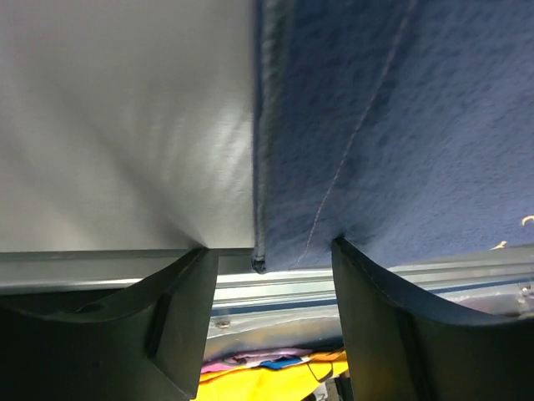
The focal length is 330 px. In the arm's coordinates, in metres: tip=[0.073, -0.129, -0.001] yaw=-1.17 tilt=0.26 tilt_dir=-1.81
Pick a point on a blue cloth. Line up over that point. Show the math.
Blue cloth: at (403, 135)
Spot straight below the gripper: (273, 243)
Error right in the picture ~ 0.040 m
Error up in the picture ~ 0.064 m
Picture right, in the arm's axes = (cos(yaw), sin(yaw)) = (cos(-1.17), sin(-1.17)) = (0.390, -0.921)
Picture up, in the arm's axes = (-sin(yaw), cos(yaw)) = (0.921, 0.390)
Move = error right * picture right + error up * picture up = 0.040 * (0.390, -0.921) + 0.064 * (0.921, 0.390) = (0.075, -0.012) m
New position = tip + move = (0.073, -0.129) + (0.075, -0.012) = (0.148, -0.141) m
Length of the move = sqrt(0.075**2 + (-0.012)**2) = 0.076 m
Already lined up (within 0.02 m)? 0.076 >= 0.02, so no
